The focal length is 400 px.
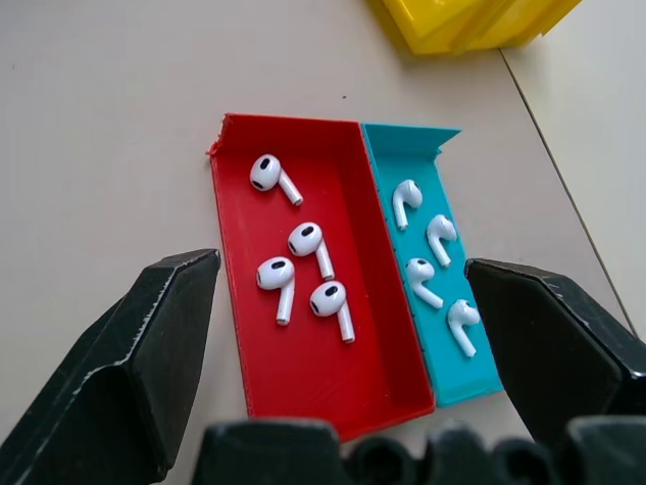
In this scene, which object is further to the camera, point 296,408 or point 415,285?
point 415,285

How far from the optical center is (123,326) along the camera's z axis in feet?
0.204

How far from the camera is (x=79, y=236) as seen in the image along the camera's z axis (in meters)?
0.169

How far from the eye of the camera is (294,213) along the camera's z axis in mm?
212

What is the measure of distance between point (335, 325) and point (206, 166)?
0.103 m

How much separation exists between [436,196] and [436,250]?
39 millimetres

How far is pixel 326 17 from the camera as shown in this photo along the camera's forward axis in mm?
286

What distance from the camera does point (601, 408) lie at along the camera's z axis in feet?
0.202

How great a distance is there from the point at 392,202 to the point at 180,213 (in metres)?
0.119

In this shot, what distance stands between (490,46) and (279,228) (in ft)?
0.870

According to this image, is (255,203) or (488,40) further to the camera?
(488,40)

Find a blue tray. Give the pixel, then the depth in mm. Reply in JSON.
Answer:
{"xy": [455, 376], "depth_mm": 214}

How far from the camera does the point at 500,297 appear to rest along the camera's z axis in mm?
87

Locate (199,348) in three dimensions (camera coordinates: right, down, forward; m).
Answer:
(-0.027, 0.023, 0.087)

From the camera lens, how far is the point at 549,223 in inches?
11.69

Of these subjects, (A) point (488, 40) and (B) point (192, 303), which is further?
(A) point (488, 40)

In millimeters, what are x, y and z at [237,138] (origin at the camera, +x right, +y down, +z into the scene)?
(-42, -52, 199)

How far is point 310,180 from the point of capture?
22.3cm

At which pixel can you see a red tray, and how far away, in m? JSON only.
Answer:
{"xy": [303, 354], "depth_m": 0.185}
